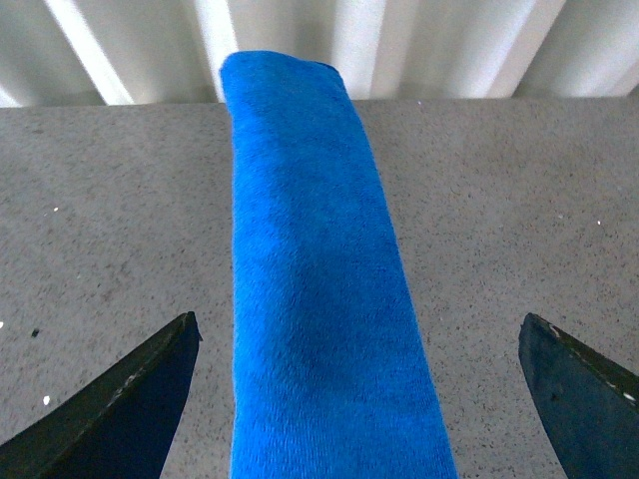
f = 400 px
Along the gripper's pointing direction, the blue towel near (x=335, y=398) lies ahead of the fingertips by 53 millimetres.
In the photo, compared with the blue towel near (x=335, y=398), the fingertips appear higher.
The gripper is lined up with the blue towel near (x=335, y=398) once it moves 1 millimetre left and 91 millimetres down.
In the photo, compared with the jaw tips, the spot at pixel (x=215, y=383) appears lower.
